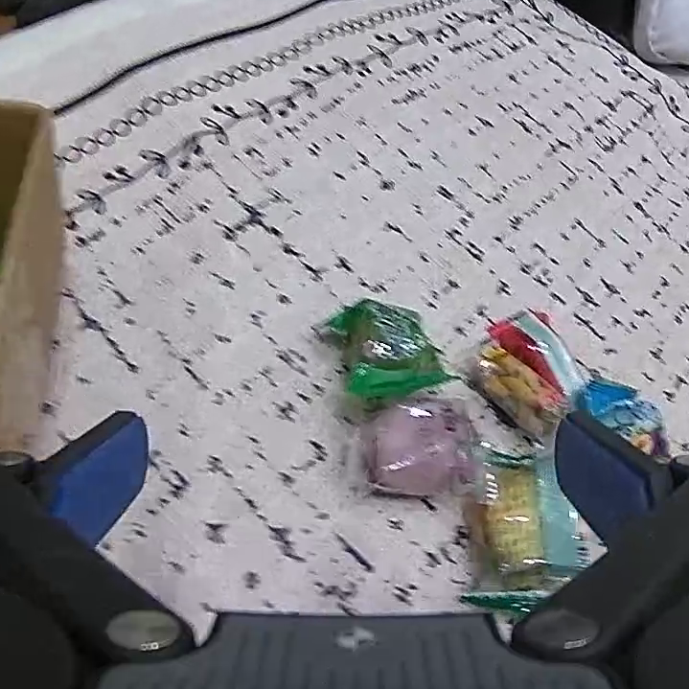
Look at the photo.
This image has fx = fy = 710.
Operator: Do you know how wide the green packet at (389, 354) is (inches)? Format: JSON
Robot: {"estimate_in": 1.4}
